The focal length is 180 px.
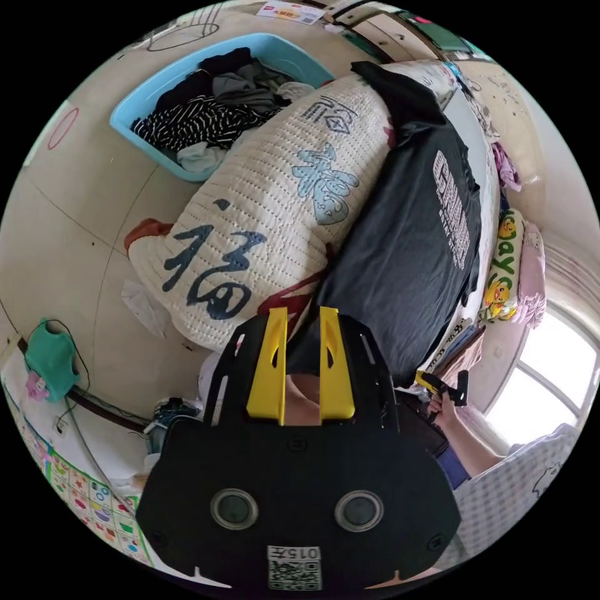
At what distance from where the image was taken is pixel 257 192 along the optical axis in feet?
0.471

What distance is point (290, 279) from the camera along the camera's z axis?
7.15 inches

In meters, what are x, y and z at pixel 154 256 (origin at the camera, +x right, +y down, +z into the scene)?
(-0.156, -0.053, 0.142)

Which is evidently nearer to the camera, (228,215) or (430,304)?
(228,215)

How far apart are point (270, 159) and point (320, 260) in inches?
4.91

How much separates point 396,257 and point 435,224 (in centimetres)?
15.3

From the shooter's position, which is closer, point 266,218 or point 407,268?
point 266,218

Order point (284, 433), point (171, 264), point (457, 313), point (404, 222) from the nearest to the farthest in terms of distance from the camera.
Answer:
point (284, 433) < point (171, 264) < point (404, 222) < point (457, 313)

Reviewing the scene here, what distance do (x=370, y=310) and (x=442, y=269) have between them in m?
0.259

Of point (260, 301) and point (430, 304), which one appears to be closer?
point (260, 301)

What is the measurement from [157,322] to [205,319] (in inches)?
25.52

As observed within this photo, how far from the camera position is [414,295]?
29.9 centimetres

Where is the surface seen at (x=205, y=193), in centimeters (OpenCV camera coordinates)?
(-10.2, -11.9, 14.5)

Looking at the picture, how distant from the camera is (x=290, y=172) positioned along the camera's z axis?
14.7 cm

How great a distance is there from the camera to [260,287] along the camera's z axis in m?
0.168

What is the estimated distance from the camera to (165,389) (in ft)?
2.239

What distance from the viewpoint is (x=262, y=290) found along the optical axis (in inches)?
6.71

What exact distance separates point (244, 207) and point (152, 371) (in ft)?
2.980

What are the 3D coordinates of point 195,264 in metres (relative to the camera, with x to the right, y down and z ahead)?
(-0.098, -0.039, 0.143)

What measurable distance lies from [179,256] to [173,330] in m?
0.653

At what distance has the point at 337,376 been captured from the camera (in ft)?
0.245

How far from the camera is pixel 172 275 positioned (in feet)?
0.463

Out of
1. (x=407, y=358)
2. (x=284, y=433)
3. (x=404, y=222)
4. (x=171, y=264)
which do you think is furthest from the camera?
(x=407, y=358)
